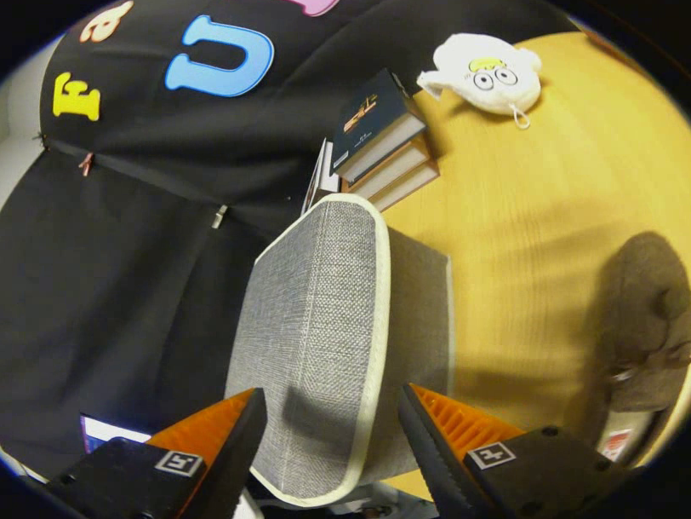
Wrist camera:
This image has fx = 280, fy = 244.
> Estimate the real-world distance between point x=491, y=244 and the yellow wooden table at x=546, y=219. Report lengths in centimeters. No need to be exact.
Roughly 7 cm in a straight line.
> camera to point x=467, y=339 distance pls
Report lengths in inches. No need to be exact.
Roughly 10 in from the viewpoint.
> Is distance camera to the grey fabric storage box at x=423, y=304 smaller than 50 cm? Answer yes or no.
yes
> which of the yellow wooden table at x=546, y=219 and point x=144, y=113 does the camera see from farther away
Point x=144, y=113, it's more distant.
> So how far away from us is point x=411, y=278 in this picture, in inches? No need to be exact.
It's about 10 in away.
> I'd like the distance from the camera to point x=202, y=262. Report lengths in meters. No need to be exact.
Point x=202, y=262 sits about 0.97 m away.
